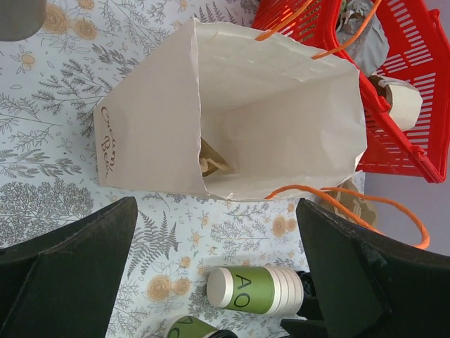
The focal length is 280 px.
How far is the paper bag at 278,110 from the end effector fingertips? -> 22.6 centimetres
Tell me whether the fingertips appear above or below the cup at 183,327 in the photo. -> above
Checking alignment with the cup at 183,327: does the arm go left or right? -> left
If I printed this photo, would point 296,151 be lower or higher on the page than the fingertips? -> higher
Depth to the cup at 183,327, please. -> 41.1 centimetres
